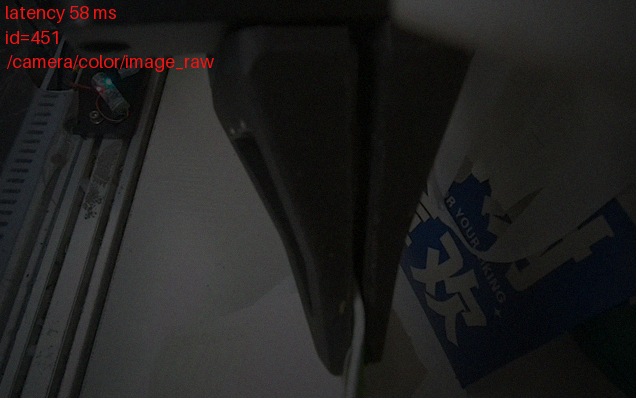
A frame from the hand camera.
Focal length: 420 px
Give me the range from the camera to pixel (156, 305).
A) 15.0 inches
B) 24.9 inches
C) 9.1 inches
A
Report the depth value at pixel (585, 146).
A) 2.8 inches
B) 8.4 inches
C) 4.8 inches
B
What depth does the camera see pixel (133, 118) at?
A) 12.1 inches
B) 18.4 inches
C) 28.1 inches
B
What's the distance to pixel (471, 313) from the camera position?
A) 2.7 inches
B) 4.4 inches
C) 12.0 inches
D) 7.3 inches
C
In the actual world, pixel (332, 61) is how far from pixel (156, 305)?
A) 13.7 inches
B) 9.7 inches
A
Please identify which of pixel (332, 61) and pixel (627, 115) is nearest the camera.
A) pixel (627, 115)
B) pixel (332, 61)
B
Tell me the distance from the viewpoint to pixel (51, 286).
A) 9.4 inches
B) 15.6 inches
B
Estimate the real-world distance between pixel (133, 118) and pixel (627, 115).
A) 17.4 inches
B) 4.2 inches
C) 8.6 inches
A
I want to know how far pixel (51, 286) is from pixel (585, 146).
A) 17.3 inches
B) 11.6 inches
A
